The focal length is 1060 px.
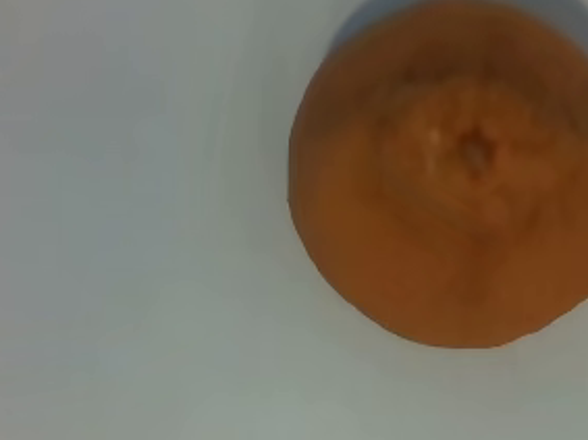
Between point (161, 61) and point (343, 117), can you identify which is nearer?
point (343, 117)

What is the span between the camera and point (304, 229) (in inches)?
11.80

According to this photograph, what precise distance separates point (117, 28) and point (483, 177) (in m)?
0.13

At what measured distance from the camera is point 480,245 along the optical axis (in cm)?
27.5

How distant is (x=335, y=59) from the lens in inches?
11.63

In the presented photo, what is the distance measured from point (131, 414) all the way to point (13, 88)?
0.11m

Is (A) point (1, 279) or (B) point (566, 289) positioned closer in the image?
(B) point (566, 289)

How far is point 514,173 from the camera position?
0.26m

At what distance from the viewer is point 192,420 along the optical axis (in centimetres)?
33.4

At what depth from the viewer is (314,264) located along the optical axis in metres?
0.30

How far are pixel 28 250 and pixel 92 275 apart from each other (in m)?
0.02

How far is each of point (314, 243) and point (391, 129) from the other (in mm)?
49

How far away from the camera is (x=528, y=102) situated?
25.8 cm

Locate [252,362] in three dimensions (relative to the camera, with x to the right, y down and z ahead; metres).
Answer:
(-0.013, 0.044, 0.330)

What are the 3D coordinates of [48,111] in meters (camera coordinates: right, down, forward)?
(-0.073, -0.033, 0.330)

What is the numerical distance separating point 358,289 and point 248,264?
43 millimetres

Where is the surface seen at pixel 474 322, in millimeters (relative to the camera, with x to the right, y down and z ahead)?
(51, 29, 295)

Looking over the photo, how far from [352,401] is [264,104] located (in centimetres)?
9.5

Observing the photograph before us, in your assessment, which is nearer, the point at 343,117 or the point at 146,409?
the point at 343,117

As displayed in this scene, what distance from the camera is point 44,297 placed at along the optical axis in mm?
336

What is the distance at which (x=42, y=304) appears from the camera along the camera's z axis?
336 millimetres
